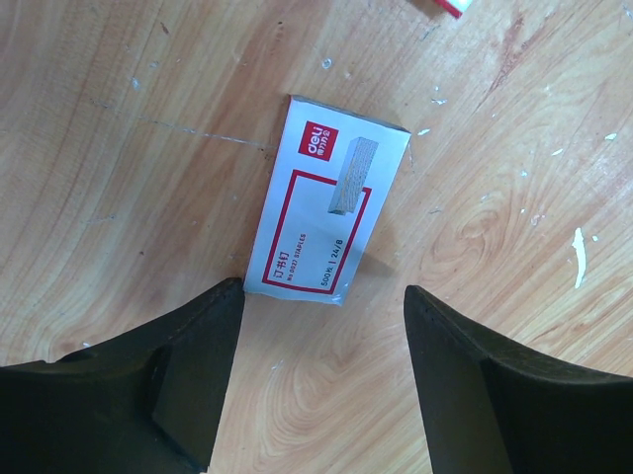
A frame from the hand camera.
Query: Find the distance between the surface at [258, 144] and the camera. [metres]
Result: About 0.126 m
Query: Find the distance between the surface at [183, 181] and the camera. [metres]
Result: About 0.128 m
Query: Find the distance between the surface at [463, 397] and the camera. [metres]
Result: About 0.083 m
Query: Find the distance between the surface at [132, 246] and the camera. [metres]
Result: About 0.136 m
